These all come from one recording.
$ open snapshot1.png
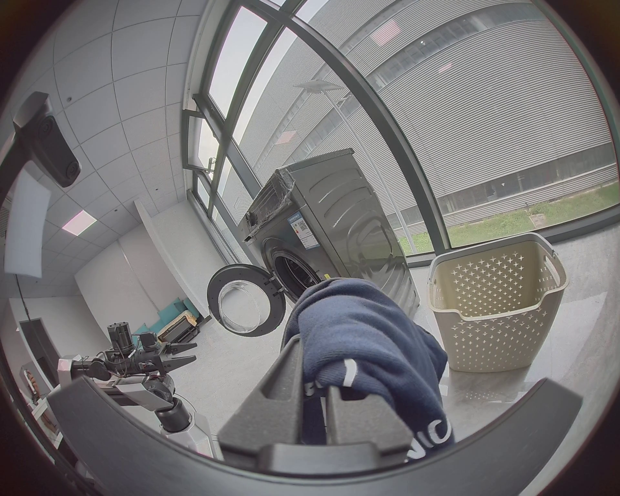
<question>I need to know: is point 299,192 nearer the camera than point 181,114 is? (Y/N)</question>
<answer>Y</answer>
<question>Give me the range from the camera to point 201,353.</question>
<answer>Approximately 64.7 in.</answer>
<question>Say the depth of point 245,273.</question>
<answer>32.4 in or so.</answer>
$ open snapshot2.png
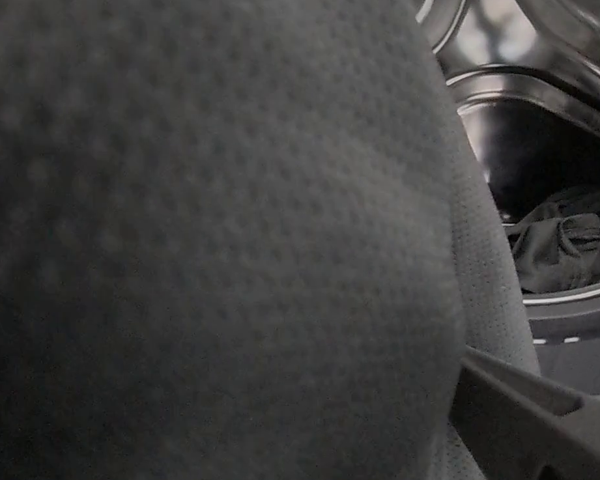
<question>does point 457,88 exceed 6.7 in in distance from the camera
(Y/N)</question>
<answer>Y</answer>
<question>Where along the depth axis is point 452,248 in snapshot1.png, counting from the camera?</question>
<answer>34.0 in or so.</answer>
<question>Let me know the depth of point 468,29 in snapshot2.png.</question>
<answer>Depth: 11.1 in.</answer>
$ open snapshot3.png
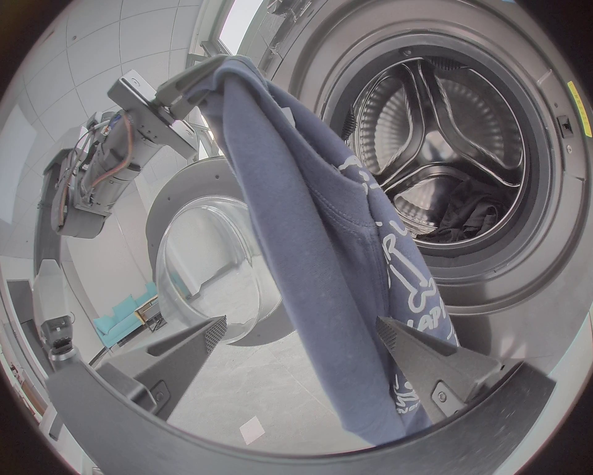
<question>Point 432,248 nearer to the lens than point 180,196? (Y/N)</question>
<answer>Y</answer>
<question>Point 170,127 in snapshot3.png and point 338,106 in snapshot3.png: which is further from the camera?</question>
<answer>Point 338,106 in snapshot3.png lies farther out.</answer>
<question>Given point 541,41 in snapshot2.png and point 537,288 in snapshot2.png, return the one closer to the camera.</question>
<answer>Point 537,288 in snapshot2.png, by the look of it.</answer>
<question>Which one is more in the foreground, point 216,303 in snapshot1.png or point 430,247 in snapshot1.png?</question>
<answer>Pretty sure it's point 216,303 in snapshot1.png.</answer>
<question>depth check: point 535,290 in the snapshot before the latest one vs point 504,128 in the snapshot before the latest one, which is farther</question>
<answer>Point 504,128 in the snapshot before the latest one is the more distant one.</answer>
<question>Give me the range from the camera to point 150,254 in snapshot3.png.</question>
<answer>12.1 in or so.</answer>
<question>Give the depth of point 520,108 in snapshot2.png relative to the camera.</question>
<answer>Depth: 12.1 in.</answer>
